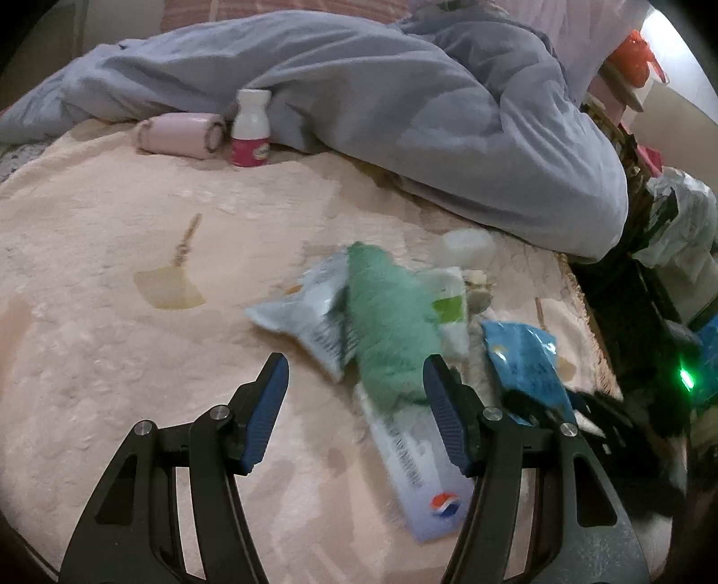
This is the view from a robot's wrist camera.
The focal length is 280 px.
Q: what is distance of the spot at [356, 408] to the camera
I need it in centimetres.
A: about 17.9 cm
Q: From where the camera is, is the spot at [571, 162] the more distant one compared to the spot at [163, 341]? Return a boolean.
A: true
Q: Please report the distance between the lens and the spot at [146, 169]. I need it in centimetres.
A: about 25.4 cm
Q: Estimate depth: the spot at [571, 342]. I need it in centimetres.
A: about 24.7 cm
